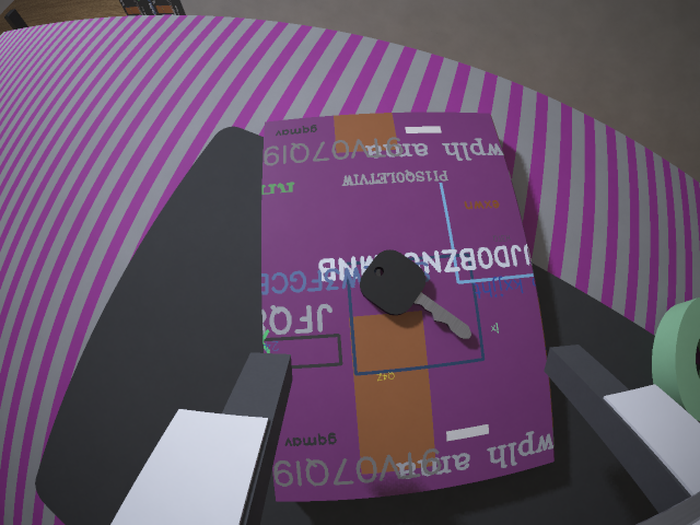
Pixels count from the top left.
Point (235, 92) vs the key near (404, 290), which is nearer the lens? Looks like the key near (404, 290).
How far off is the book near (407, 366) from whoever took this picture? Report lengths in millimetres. 139 mm.
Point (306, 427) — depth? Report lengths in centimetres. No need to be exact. Point (306, 427) sits about 13 cm away.
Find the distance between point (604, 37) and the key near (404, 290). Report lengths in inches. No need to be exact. Close to 23 in.
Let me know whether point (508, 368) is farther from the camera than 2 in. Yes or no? yes
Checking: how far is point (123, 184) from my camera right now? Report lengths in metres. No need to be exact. Roughly 0.18 m.
